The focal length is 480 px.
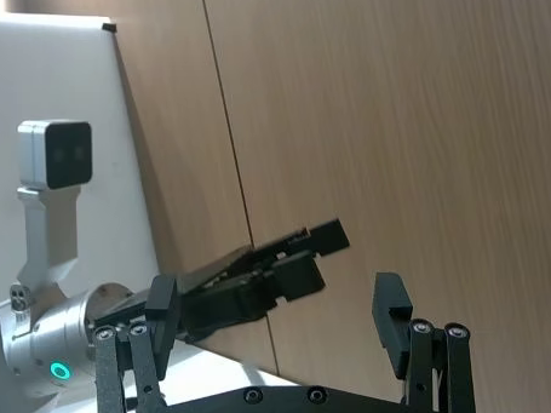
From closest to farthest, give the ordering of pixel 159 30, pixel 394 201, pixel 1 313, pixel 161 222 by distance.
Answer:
pixel 1 313 < pixel 394 201 < pixel 159 30 < pixel 161 222

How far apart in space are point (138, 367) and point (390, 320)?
3.18 inches

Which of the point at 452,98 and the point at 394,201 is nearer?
the point at 452,98

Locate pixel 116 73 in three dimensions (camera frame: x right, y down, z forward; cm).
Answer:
(-32.3, -27.1, 93.7)

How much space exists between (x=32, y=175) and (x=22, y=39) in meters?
0.690

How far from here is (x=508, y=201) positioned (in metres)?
0.413

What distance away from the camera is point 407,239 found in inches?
19.71

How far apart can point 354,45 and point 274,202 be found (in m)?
0.244

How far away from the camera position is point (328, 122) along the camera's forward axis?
0.548 metres

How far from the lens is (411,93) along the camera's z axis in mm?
460

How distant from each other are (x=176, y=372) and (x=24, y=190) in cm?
59.7

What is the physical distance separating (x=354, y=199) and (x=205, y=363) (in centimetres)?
44.4

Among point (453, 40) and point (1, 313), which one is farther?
point (453, 40)

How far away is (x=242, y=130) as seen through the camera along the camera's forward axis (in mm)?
678

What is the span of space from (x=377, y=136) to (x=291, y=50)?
0.523 feet

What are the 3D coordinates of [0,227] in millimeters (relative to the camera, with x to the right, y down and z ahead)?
(-470, 36, 784)

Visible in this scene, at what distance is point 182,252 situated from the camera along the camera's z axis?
35.31 inches

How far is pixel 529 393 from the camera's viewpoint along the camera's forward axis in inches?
17.22

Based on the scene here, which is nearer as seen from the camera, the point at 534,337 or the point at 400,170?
the point at 534,337

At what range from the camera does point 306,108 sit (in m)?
0.570

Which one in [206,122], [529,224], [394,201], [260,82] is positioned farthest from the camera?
[206,122]

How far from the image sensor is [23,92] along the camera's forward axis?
81.8cm

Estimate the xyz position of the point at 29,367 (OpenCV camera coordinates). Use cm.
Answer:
(-15.8, 10.4, 30.0)
